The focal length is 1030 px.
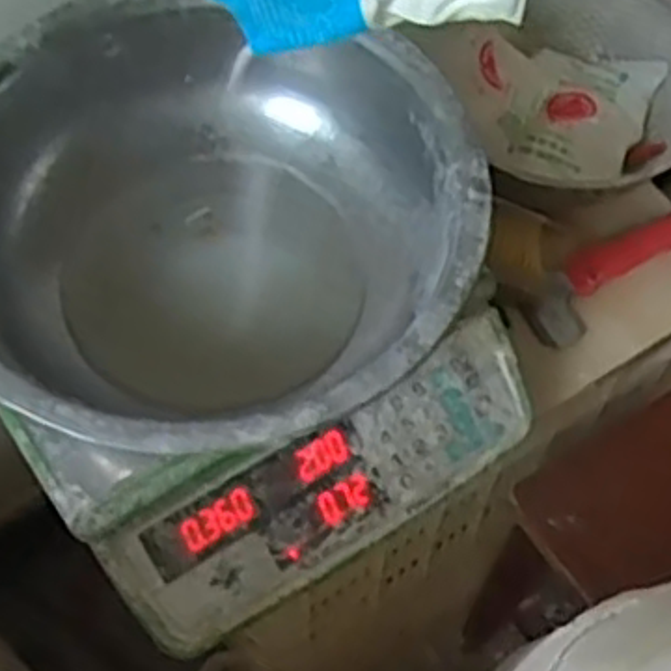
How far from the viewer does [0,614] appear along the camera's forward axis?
1.171 meters

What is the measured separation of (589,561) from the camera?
33.64 inches

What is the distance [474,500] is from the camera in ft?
3.228

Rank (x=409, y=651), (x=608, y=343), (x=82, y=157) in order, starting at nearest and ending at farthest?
(x=82, y=157), (x=608, y=343), (x=409, y=651)

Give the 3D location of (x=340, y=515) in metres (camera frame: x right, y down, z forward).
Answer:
(0.003, 0.123, 0.700)

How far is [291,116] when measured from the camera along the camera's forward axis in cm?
72.3

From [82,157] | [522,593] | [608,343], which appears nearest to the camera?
[82,157]

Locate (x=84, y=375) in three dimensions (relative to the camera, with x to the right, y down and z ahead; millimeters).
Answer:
(-158, 25, 655)

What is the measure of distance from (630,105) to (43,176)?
50.2cm

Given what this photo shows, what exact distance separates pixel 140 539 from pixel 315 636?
612 millimetres

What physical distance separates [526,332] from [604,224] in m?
0.138

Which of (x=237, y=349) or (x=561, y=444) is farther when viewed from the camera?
(x=561, y=444)

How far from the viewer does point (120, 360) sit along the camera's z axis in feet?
2.198

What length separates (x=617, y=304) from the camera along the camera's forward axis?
0.837m

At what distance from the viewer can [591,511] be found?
0.867m

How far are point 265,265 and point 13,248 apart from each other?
0.549ft

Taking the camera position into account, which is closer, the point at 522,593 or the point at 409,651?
the point at 522,593

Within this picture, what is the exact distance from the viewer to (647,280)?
844mm

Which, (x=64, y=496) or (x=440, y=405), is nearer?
(x=64, y=496)

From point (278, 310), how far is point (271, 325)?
0.042 ft

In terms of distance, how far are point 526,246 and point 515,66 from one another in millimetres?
155

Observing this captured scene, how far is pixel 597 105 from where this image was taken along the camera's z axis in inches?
35.44

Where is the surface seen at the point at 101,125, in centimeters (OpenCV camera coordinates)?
(-15.9, -14.2, 71.5)
